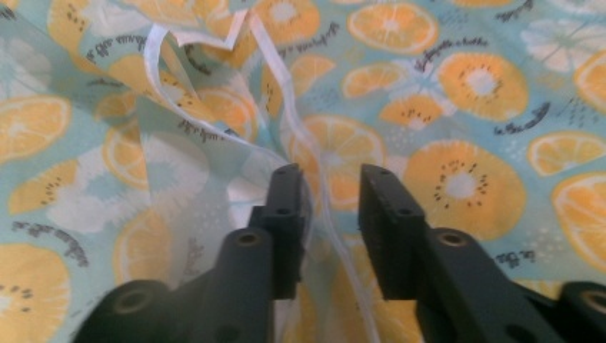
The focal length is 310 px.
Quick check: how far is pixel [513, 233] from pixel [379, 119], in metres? 0.074 metres
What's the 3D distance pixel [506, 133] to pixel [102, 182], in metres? 0.175 metres
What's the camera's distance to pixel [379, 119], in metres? 0.152 metres
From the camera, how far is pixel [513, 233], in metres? 0.122 metres
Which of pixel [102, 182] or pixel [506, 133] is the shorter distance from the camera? Pixel [102, 182]
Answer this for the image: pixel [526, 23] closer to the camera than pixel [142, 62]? Nope
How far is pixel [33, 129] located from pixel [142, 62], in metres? 0.058 metres
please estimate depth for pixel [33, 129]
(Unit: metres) 0.135 metres
